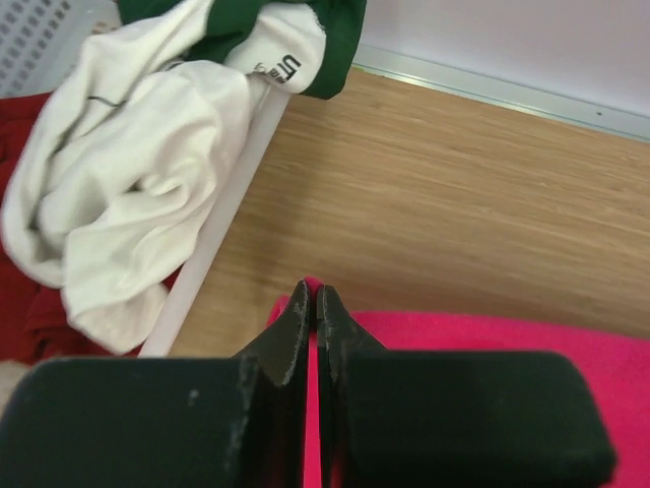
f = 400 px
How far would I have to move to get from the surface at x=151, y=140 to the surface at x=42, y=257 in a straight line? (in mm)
106 mm.

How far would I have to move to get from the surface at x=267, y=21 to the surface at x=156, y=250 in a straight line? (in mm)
140 mm.

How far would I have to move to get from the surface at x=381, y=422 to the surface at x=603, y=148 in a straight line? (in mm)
432 mm.

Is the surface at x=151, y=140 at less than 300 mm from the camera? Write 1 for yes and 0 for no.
1

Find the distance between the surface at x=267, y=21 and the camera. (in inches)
8.5 in.

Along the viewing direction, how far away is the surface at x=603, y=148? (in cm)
36.7 cm.

